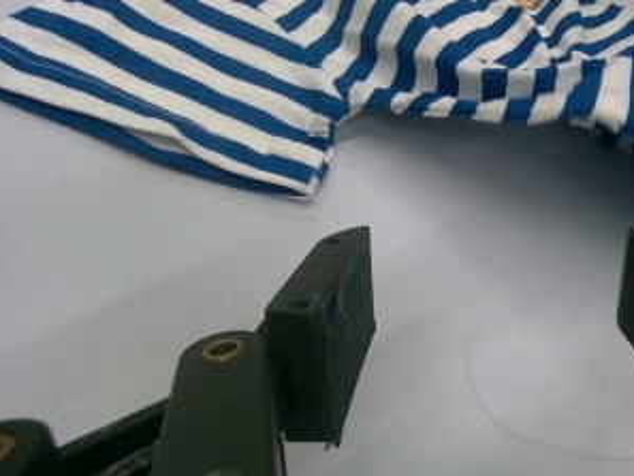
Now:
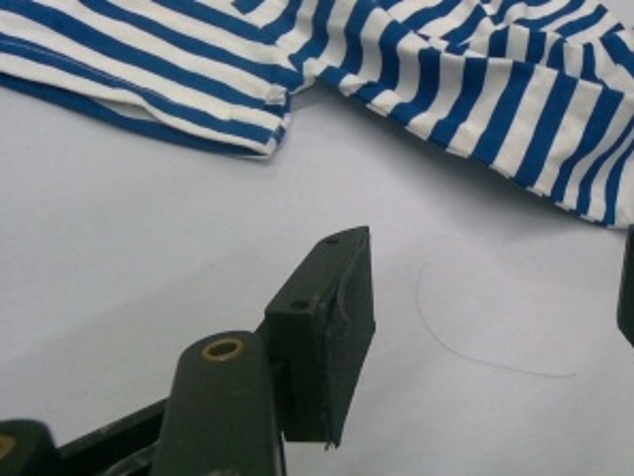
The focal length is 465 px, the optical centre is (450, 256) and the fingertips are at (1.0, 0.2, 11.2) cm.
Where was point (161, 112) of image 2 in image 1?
[196, 145]
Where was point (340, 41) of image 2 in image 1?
[390, 59]
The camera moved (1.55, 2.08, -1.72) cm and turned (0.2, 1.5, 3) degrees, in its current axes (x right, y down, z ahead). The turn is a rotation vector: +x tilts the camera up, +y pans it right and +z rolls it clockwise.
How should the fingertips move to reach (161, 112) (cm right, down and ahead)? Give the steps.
In image 1: (196, 145)
Lens distortion: small
With the camera's turn undone = (196, 145) rotated by (-0.2, -1.5, -3) degrees = (175, 159)
Parallax in y = 159 − 112 = 47 px
Pixels from centre = 159 − 256 = -97 px
Depth = (focal length × move down − pixels from centre × move ahead) / parallax = (465 × 2.08 − (-97) × (-1.72)) / 47 = (967.2 − 166.84) / 47 = 800.36 / 47 = 17.0 cm
Right of the camera = (x − centre x) × depth / focal length = (161 − 450) × 17.0 / 465 = -10.6 cm
Down from the camera = (y − centre y) × depth / focal length = (112 − 256) × 17.0 / 465 = -5.3 cm
From the fingertips = (right, down, depth) − fingertips = (-10.6, -5.3, 17.0) − (1.0, 0.2, 11.2) = (-11.6, -5.5, 5.8) cm
Between the fingers? no
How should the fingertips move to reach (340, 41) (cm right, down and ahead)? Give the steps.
In image 1: (390, 59)
Lens distortion: small
With the camera's turn undone = (390, 59) rotated by (-0.2, -1.5, -3) degrees = (367, 64)
Parallax in x = 367 − 340 = 27 px
Pixels from centre = 367 − 450 = -83 px
Depth = (focal length × move right − pixels from centre × move ahead) / parallax = (465 × 1.55 − (-83) × (-1.72)) / 27 = (720.75 − 142.76) / 27 = 577.99 / 27 = 21.4 cm
Right of the camera = (x − centre x) × depth / focal length = (340 − 450) × 21.4 / 465 = -5.1 cm
Down from the camera = (y − centre y) × depth / focal length = (41 − 256) × 21.4 / 465 = -9.9 cm
From the fingertips = (right, down, depth) − fingertips = (-5.1, -9.9, 21.4) − (1.0, 0.2, 11.2) = (-6.1, -10.1, 10.2) cm
Between the fingers? no
